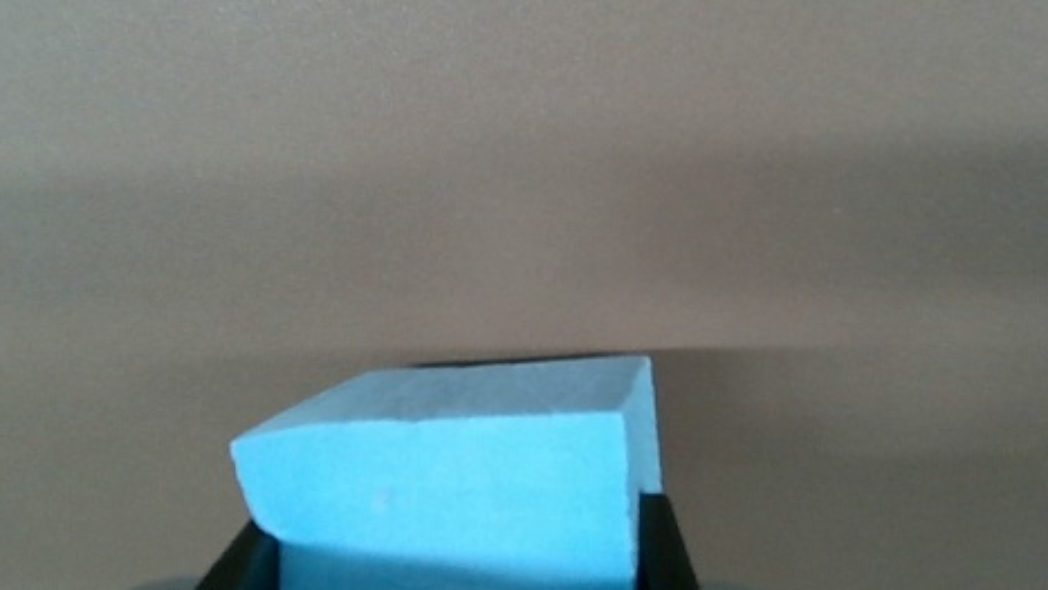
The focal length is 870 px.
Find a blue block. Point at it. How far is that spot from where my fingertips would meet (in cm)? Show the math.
Where the fingertips would meet: at (473, 534), depth ≈ 16.4 cm
Blue block: at (452, 508), depth ≈ 13.0 cm
Forward = object depth - fingertip depth = 13.0 - 16.4 = -3.4 cm
Right of the fingertips ≈ -0.1 cm
Down from the fingertips ≈ -1.6 cm
Straight-line distance = √(forward² + right² + down²) = √((-3.4)² + (-0.1)² + (-1.6)²) = 3.8 cm
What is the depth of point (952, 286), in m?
0.178
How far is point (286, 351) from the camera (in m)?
0.207
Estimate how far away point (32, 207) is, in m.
0.211
